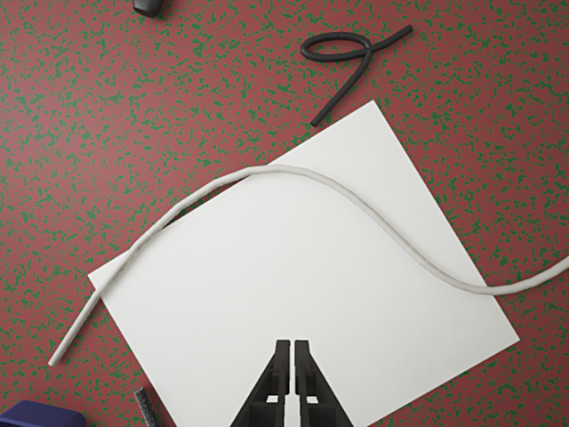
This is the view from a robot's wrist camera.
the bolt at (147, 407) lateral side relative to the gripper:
left
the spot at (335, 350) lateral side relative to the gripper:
right
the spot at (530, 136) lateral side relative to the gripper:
right
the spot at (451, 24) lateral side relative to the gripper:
right
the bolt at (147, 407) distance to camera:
23.1 cm
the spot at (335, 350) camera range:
23.2 cm
